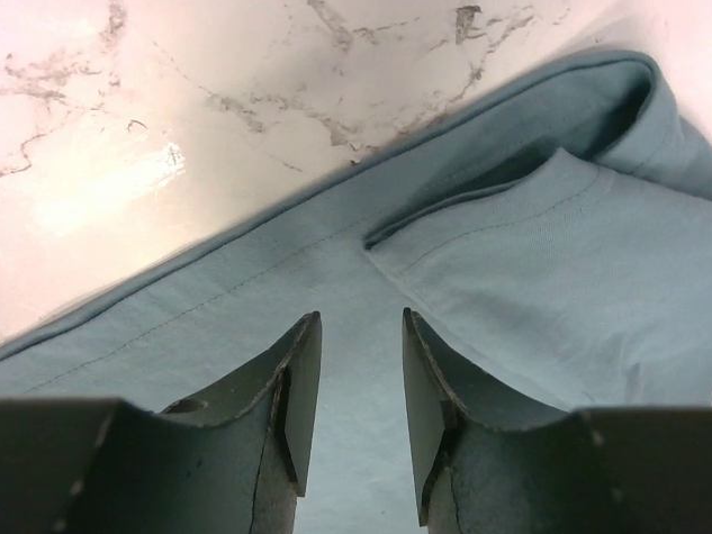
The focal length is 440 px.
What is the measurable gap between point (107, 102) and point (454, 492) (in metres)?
0.12

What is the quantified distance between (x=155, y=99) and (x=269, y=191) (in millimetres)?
40

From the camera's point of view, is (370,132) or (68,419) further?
(370,132)

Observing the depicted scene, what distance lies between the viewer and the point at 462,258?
164mm

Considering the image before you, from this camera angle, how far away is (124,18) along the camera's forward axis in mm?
102

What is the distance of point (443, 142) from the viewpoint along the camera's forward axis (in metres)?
0.14

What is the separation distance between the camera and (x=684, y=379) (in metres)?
0.31

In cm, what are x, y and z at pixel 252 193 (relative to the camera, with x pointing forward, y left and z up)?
(13.7, 3.2, 2.3)

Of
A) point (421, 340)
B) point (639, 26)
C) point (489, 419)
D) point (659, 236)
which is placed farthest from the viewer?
point (659, 236)

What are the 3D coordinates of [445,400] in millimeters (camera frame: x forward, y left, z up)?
(78, -16, -24)

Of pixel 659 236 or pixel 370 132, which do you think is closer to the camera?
pixel 370 132

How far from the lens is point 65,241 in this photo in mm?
131

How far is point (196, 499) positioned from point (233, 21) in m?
0.10

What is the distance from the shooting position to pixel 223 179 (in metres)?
0.13

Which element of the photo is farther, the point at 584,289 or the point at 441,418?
the point at 584,289

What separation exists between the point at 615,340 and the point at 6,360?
28.5 centimetres

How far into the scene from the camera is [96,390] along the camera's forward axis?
0.17m

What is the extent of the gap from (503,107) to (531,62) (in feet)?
0.05

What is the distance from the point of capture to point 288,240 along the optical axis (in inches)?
5.86

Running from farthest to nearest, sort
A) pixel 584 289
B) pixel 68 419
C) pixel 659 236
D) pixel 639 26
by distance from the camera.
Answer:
pixel 584 289, pixel 659 236, pixel 639 26, pixel 68 419

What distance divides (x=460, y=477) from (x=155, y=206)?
0.11 meters

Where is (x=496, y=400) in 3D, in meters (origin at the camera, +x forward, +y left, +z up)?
(0.077, -0.025, -0.024)

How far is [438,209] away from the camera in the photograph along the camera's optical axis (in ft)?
0.48
